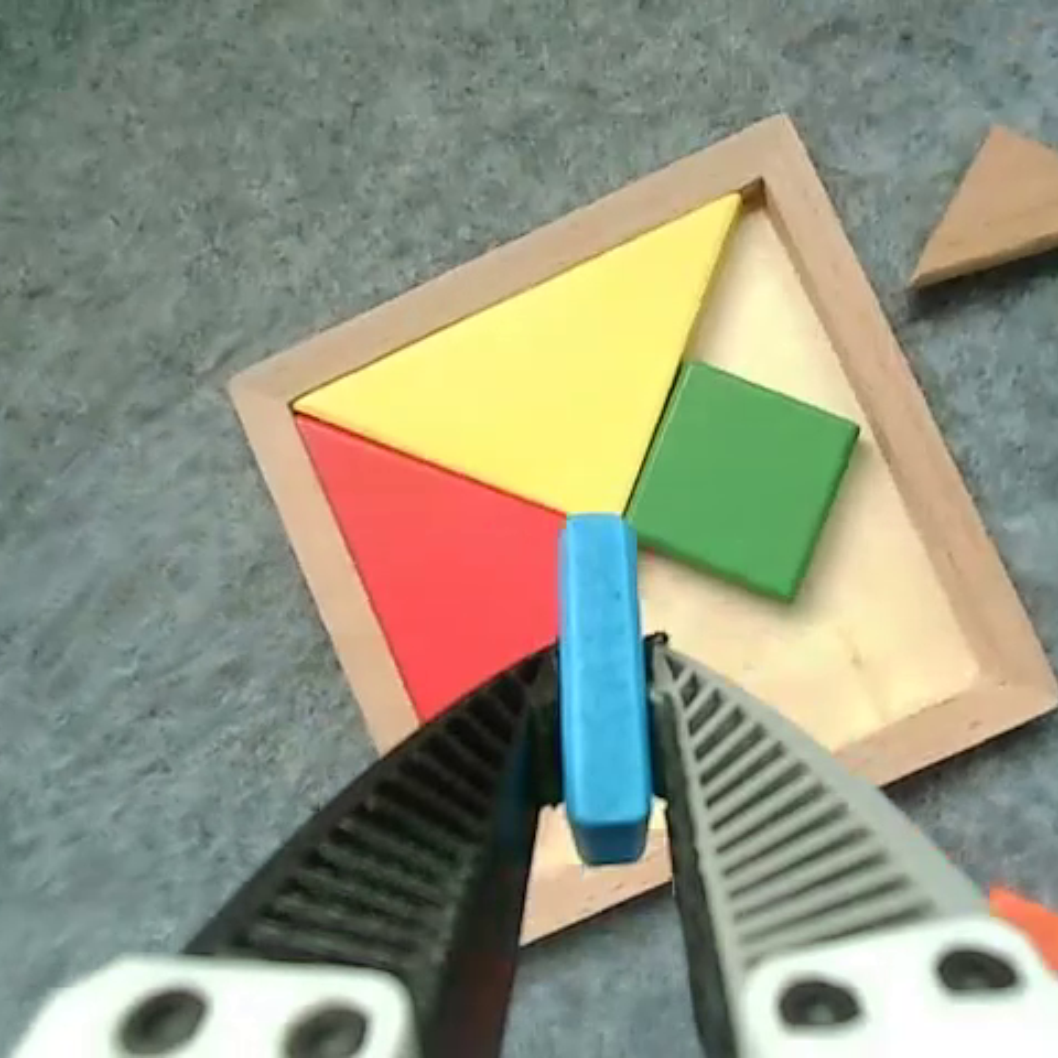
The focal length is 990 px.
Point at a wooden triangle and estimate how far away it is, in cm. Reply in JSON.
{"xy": [1023, 203], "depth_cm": 18.6}
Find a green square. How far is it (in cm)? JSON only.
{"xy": [746, 477], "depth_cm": 18.6}
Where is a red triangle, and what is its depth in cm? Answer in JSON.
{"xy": [450, 574], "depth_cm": 18.9}
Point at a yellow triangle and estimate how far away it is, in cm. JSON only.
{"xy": [552, 375], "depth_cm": 19.0}
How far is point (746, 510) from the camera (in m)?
0.19
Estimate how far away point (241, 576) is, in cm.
20.2
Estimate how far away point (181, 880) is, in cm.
19.8
